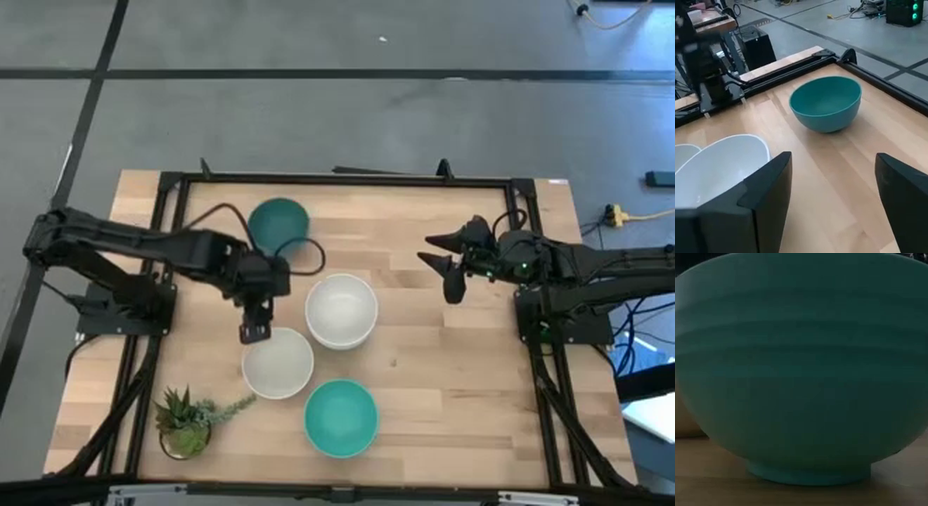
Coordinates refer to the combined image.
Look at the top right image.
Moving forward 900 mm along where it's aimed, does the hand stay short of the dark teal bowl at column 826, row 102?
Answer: No
